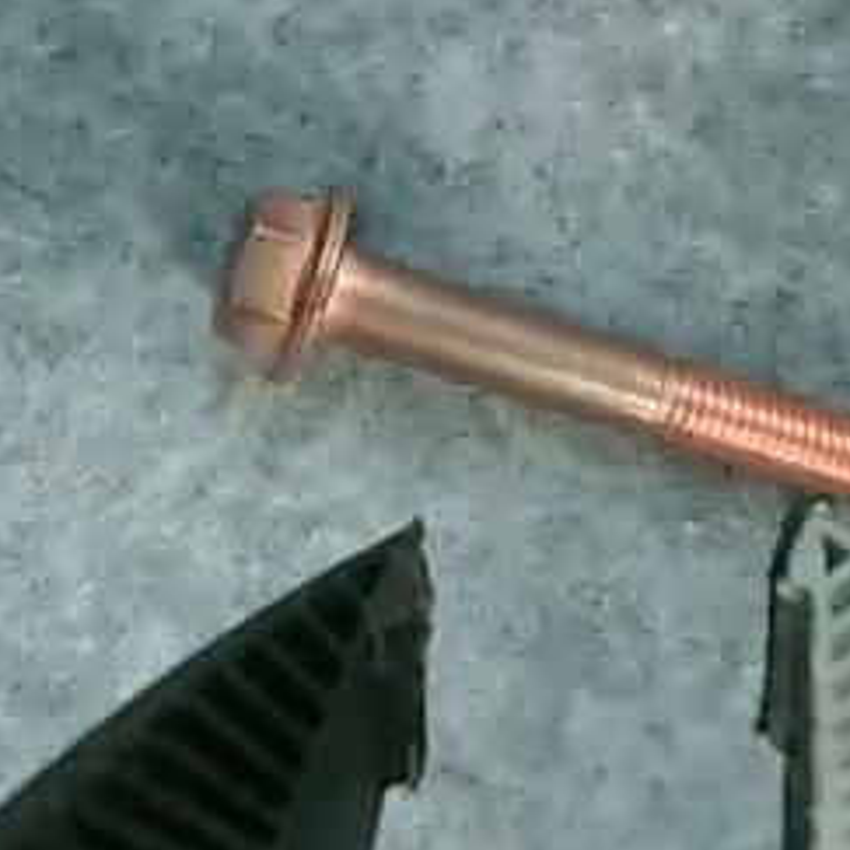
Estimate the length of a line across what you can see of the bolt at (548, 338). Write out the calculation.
Real size ≈ 6.5 cm
Edges: (229, 264), (822, 402)
Apparent size = √((822 - 229)² + (402 - 264)²) = 609 px
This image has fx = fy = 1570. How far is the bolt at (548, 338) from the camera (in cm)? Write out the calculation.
Depth = focal length · real size / apparent size = 1570 · 6.5 / 609 = 16.8 cm
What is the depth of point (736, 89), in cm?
16.9
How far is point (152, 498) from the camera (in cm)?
16.7
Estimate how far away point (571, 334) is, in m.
0.165
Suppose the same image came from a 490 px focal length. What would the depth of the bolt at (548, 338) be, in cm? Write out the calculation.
Depth = focal length · real size / apparent size = 490 · 6.5 / 609 = 5.2 cm
